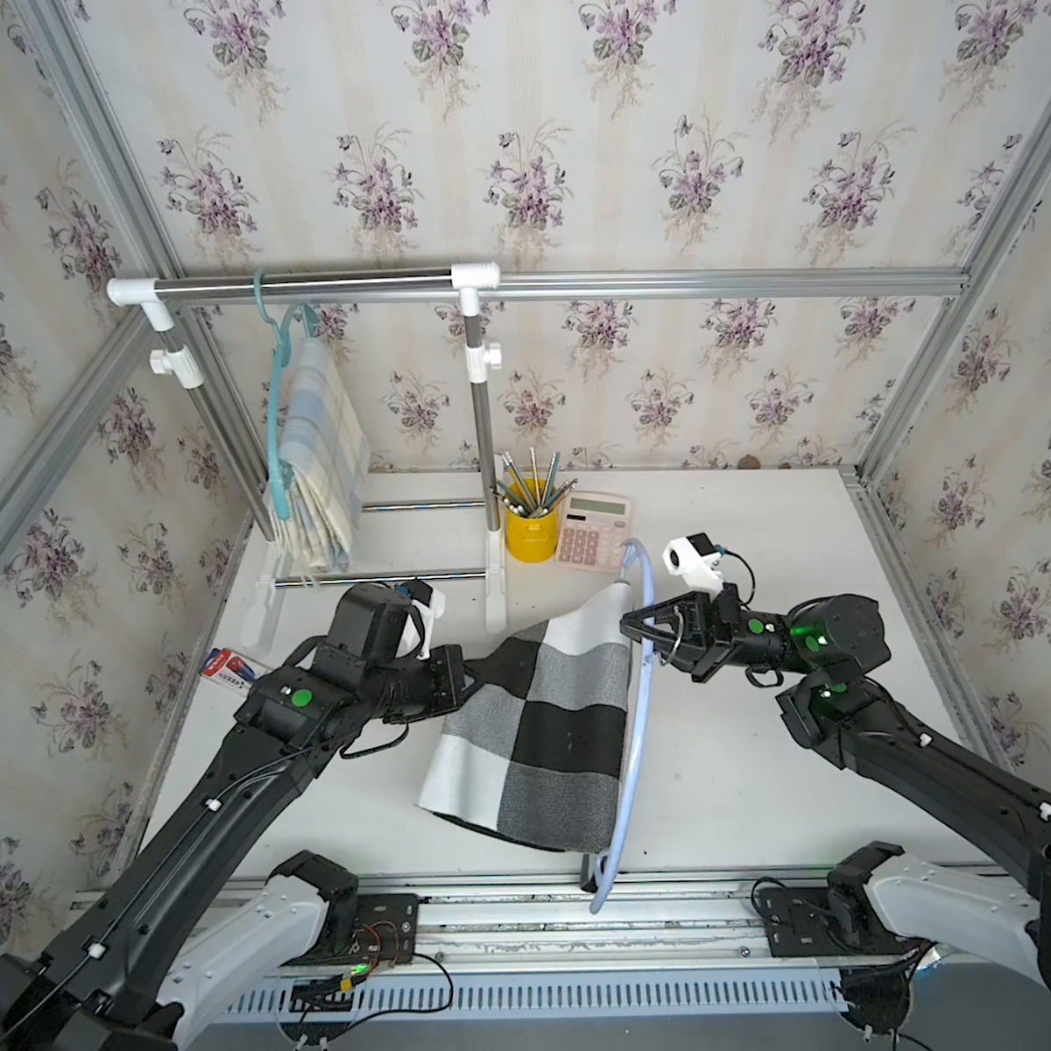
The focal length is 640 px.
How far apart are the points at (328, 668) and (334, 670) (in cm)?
0.5
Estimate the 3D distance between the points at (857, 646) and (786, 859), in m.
0.400
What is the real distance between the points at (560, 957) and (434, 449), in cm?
85.0
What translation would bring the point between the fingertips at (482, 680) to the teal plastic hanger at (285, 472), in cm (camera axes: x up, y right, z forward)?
24.5, -24.1, 2.7
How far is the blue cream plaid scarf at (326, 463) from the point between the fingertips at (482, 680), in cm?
35.6
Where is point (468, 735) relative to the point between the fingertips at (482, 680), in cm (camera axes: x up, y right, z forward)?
-4.8, -1.0, -5.0
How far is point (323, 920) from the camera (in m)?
0.631
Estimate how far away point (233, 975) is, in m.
0.517
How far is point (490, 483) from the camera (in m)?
0.982
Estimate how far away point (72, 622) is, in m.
0.784
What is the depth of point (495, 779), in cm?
72.6
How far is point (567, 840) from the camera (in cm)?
64.1
